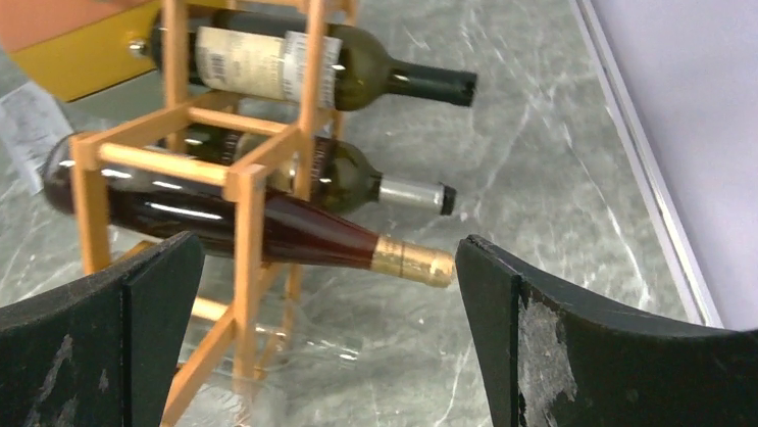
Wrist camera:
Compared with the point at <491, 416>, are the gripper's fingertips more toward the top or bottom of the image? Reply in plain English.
The gripper's fingertips are nearer the top of the image than the point at <491, 416>.

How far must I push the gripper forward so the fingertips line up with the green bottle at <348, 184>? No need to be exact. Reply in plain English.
Along where the gripper points, the separation between its tips and the green bottle at <348, 184> is 187 millimeters.

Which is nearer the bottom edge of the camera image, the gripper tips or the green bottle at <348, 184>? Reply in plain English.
The gripper tips are nearer the bottom of the camera image than the green bottle at <348, 184>.

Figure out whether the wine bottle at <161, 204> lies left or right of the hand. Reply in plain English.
To reach the wine bottle at <161, 204>, the hand has to go left.

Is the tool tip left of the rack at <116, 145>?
Nope.

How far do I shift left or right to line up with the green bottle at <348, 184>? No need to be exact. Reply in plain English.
The left/right gap between the gripper fingers and the green bottle at <348, 184> measures 7 millimeters right.

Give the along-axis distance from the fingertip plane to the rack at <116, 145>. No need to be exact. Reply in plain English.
The axial distance from the jaws to the rack at <116, 145> is 126 millimeters.

